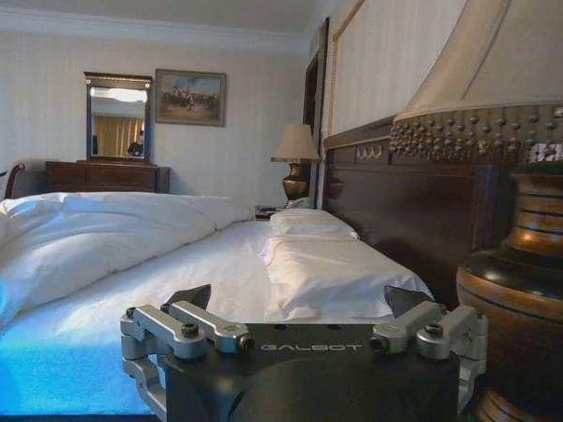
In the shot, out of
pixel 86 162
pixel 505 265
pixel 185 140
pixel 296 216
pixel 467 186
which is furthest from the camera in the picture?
pixel 185 140

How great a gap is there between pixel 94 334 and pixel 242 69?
383.4 cm

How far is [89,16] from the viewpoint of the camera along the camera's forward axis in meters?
3.908

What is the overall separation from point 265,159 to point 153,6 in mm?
1936

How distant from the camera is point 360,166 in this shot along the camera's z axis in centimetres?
185.3

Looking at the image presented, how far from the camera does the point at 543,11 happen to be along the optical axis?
0.314 metres

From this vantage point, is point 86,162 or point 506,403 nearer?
point 506,403

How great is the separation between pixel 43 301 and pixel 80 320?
12.7 centimetres

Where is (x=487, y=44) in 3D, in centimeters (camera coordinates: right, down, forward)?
(19.8, -16.1, 34.8)

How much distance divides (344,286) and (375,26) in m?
1.480

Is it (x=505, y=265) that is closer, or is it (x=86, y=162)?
(x=505, y=265)

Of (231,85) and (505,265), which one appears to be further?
(231,85)

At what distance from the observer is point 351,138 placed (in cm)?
198.7

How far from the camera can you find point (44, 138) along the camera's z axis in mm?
4075

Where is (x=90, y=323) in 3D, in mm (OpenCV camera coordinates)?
(-452, 268, 861)

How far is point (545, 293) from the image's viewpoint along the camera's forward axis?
1.245 ft

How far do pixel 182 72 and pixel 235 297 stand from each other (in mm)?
3668

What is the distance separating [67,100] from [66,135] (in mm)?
392

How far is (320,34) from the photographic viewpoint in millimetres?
3220

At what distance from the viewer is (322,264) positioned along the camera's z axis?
3.546 ft

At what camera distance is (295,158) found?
9.582 feet

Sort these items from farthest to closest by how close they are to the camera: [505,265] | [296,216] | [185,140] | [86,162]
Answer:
[185,140] → [86,162] → [296,216] → [505,265]

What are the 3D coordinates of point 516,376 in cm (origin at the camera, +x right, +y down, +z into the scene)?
(27.2, 19.2, 42.1)
